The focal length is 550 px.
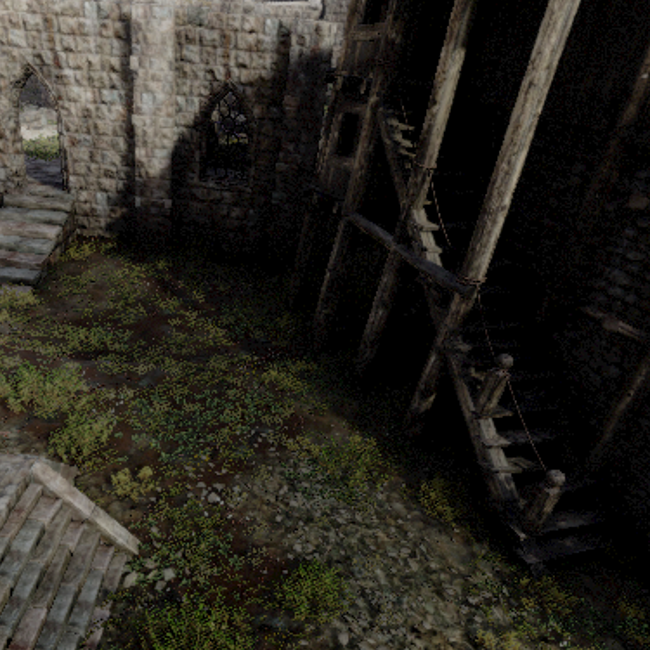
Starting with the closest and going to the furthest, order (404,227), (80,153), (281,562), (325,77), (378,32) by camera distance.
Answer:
(281,562) → (404,227) → (378,32) → (325,77) → (80,153)

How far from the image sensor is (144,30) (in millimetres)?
18253

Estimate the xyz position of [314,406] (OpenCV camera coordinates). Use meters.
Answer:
(-0.30, 2.05, 13.60)

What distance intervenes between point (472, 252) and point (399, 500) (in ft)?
16.1

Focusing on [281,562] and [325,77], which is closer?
[281,562]

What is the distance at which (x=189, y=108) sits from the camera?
64.1ft

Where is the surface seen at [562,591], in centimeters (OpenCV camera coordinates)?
(399, 458, 953)

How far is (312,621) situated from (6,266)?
51.3 feet

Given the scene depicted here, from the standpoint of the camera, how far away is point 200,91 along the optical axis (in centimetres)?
1935

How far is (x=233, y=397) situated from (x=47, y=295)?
8.36 metres

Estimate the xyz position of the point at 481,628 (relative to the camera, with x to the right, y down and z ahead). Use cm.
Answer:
(245, 482, 859)

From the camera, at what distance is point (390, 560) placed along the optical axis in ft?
31.2

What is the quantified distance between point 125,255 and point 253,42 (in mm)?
8053

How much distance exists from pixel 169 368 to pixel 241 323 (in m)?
4.04

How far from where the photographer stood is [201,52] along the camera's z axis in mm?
18910

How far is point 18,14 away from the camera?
18155 mm

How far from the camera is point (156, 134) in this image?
63.9 feet

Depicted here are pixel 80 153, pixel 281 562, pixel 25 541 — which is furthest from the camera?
pixel 80 153

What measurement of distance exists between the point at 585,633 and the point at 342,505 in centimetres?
438

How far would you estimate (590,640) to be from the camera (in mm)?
8765

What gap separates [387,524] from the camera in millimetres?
10317

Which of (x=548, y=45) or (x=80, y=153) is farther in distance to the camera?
(x=80, y=153)

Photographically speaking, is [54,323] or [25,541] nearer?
[25,541]
